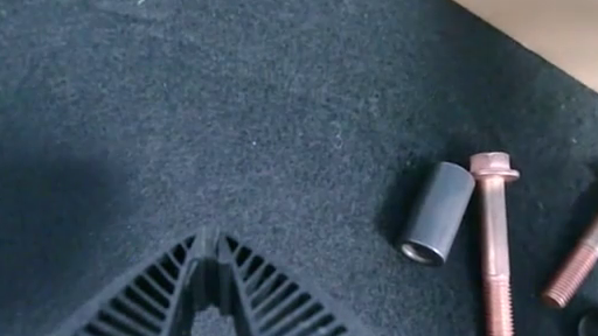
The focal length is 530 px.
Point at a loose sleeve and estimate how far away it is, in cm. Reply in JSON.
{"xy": [439, 213], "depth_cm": 17.8}
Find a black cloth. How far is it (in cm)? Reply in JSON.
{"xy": [78, 38], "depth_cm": 16.8}
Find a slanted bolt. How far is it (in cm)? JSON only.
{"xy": [593, 236], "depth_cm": 19.8}
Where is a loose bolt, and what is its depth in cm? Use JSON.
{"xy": [497, 253], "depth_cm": 18.4}
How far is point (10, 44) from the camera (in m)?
0.16
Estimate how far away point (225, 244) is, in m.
0.12
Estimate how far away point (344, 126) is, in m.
0.19
